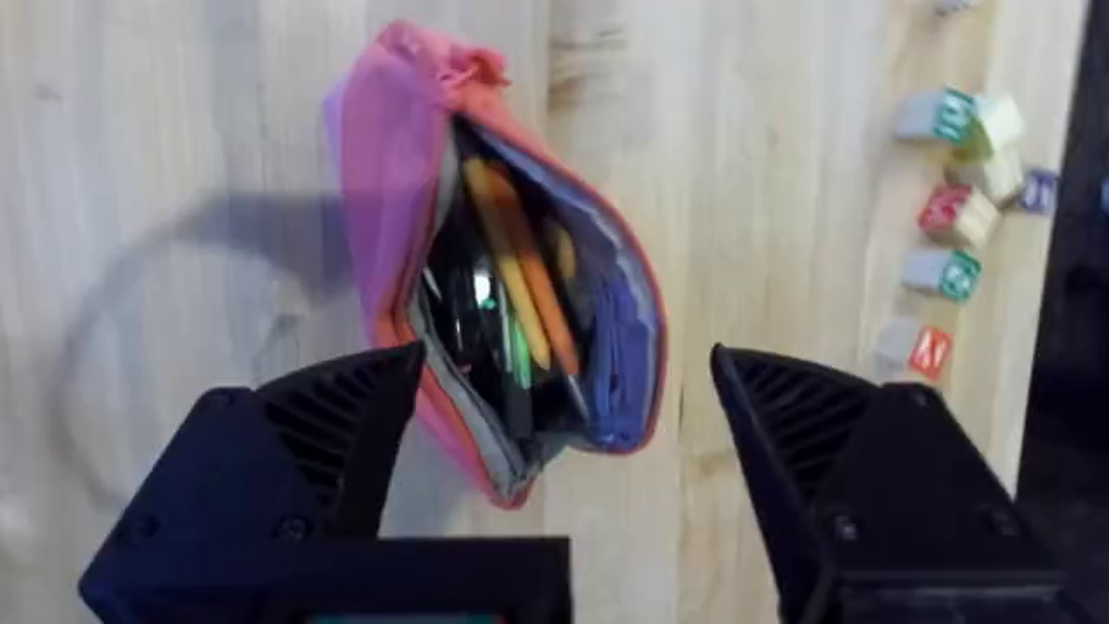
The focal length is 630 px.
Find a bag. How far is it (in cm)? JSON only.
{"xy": [418, 115], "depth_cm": 24.1}
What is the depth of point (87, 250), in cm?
28.1
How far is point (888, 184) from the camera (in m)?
0.424
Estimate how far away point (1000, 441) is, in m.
0.505
